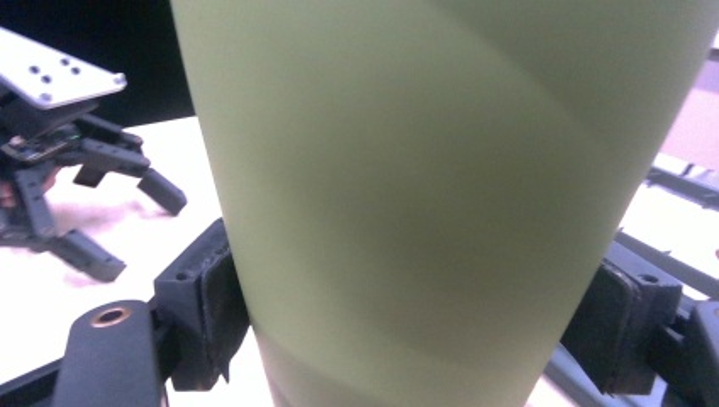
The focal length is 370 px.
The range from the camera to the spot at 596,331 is 7.2 cm.
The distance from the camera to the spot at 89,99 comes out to 24.3 cm.
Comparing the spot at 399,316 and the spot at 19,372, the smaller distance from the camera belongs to the spot at 399,316.
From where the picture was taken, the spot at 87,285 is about 24.4 cm away.
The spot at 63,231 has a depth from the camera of 28.7 cm.
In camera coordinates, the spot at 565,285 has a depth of 5.5 cm.
